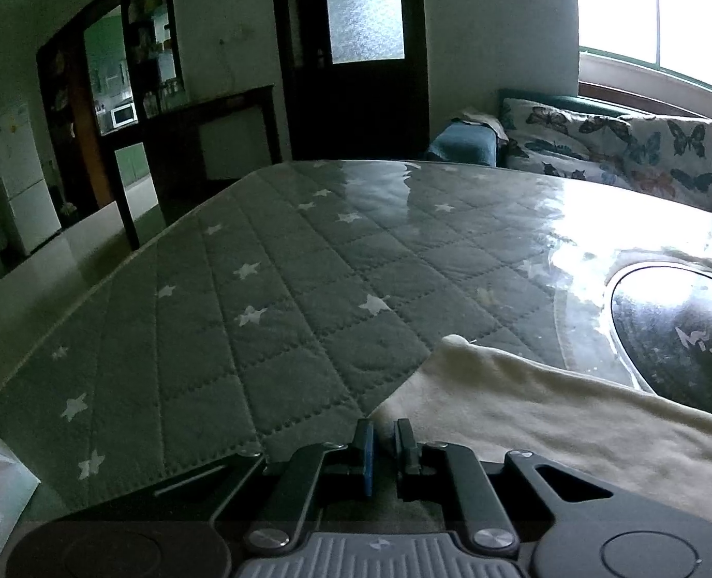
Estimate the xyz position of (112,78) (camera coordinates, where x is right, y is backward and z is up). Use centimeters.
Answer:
(-283.4, -330.6, 253.1)

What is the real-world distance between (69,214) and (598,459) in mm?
4572

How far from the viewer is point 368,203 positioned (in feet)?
1.432

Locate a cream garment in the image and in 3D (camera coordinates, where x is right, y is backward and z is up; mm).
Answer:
[586, 426], at (117, -162, -68)

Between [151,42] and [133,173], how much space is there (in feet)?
4.529

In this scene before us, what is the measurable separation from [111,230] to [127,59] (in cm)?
148.1

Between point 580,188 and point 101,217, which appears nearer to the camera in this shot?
point 580,188

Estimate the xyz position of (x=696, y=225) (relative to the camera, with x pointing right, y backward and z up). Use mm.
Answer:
(450, -362, 104)

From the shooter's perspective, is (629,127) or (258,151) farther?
(258,151)

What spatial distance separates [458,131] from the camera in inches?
53.37

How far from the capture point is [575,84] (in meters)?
1.513

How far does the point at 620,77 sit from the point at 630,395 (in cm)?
261.7

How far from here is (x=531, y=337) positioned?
226 millimetres

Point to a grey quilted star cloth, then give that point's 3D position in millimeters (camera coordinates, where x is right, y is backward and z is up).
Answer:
[254,302], at (-78, -292, -9)

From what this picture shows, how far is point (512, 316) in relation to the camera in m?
0.247

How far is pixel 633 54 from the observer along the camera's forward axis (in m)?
1.714

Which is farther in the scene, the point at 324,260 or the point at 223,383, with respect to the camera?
the point at 324,260

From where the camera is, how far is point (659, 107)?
1504 mm

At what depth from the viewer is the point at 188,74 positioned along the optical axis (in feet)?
7.299
